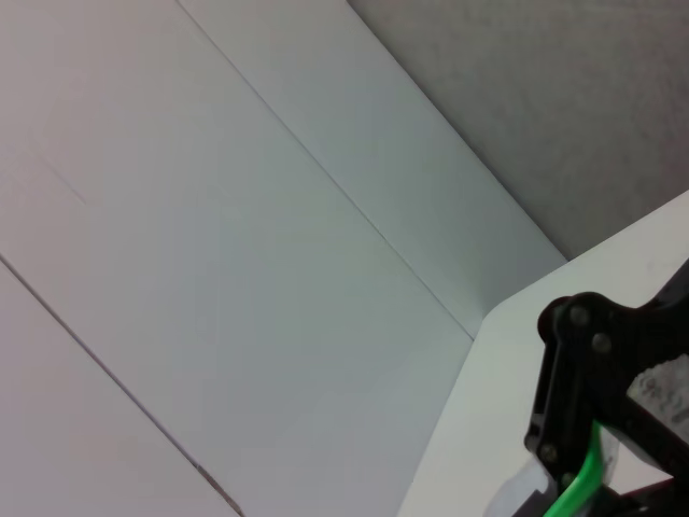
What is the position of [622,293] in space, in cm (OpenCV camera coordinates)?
(24.3, 2.7, 56.3)

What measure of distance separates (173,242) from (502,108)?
2.067ft

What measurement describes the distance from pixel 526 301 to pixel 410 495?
0.948ft

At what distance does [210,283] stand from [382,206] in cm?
29.6

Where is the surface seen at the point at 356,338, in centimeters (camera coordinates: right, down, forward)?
(1.8, 7.2, 61.2)

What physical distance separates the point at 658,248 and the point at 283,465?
375 millimetres

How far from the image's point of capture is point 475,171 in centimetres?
98.1

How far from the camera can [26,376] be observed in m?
0.405

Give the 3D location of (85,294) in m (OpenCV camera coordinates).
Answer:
(-0.173, 0.023, 0.455)

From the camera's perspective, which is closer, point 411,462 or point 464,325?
point 411,462

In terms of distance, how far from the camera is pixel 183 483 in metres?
0.431

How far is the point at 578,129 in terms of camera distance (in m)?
0.962

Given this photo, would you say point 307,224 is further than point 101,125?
Yes

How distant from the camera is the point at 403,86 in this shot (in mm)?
964

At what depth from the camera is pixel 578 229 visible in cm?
101.9

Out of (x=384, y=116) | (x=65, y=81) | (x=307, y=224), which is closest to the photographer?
(x=65, y=81)

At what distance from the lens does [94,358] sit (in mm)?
436

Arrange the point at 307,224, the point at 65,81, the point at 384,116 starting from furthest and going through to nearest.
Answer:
the point at 384,116 > the point at 307,224 > the point at 65,81

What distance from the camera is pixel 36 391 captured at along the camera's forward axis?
15.88 inches

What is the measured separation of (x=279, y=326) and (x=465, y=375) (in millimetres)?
221

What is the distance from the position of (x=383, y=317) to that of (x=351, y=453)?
0.542 feet

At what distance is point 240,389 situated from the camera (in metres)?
0.496

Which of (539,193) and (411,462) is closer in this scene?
(411,462)
